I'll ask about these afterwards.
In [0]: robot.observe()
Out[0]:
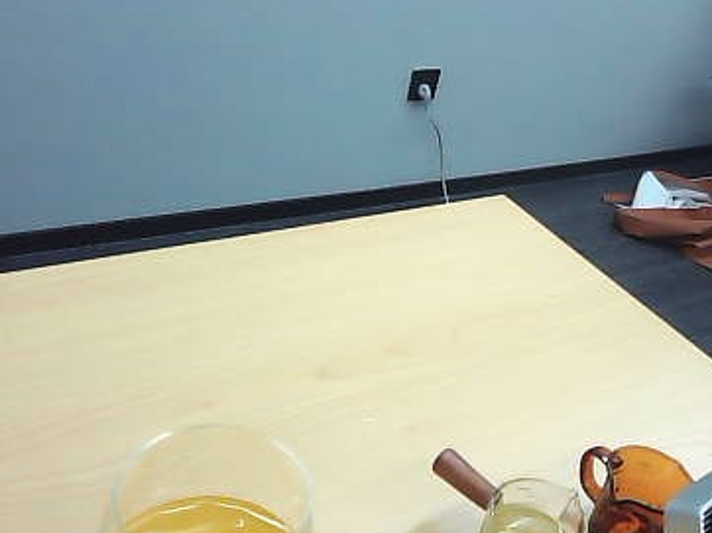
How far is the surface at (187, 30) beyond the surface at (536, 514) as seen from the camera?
~1471 mm
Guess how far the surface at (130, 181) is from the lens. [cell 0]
~2149 mm
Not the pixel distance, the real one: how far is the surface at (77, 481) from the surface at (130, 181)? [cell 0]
~1658 mm
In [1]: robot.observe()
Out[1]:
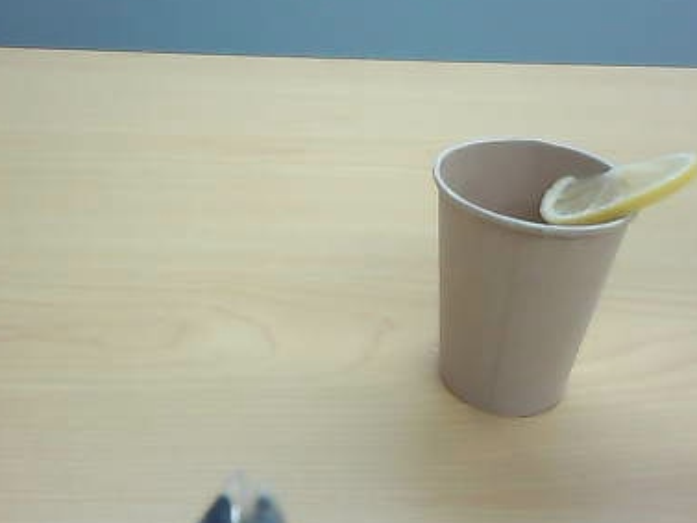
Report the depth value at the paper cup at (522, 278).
~300 mm
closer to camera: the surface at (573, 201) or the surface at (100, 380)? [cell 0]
The surface at (100, 380)
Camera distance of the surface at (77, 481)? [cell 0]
~562 mm
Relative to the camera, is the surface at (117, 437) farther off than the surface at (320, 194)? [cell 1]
No
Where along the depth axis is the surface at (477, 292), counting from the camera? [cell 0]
~812 mm
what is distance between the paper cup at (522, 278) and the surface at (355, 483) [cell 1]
~95 mm
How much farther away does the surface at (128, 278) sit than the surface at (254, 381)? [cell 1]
~60 mm
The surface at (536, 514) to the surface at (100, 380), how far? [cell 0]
~311 mm
